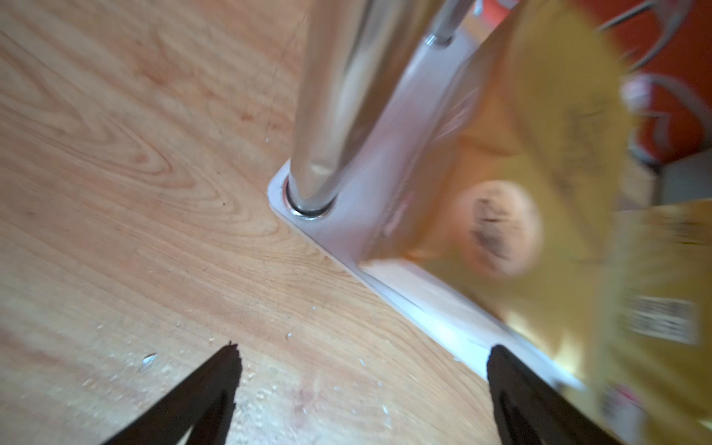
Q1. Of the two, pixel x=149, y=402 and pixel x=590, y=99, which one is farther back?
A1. pixel x=149, y=402

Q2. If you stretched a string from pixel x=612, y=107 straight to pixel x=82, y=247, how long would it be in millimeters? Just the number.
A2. 305

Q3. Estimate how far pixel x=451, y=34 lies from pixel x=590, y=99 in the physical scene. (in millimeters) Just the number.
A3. 112

